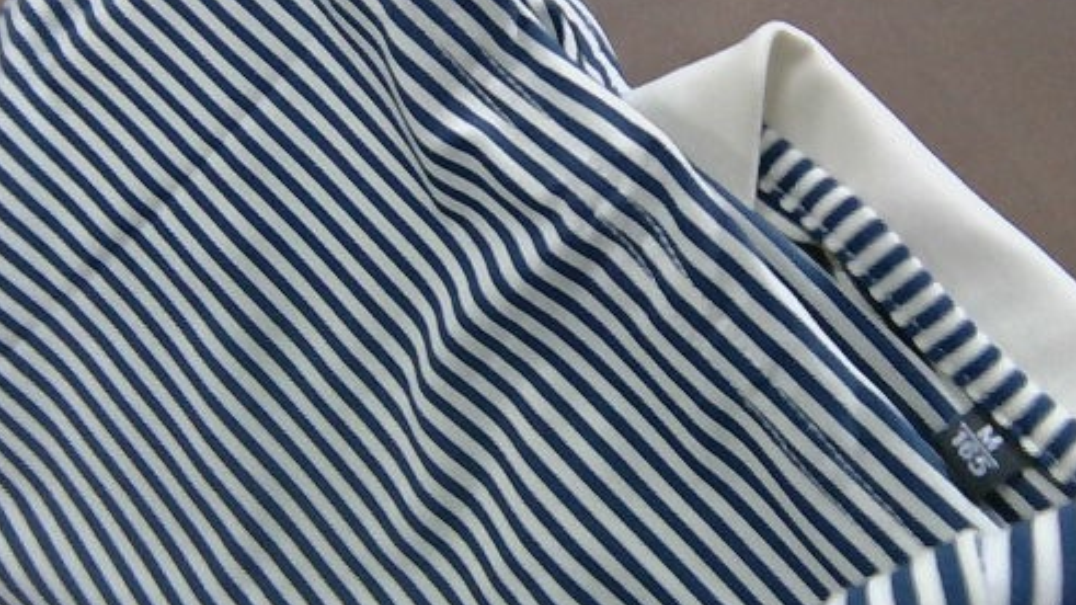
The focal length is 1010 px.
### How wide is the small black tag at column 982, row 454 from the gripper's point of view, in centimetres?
about 1.2 cm

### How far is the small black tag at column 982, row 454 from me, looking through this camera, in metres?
about 0.199 m

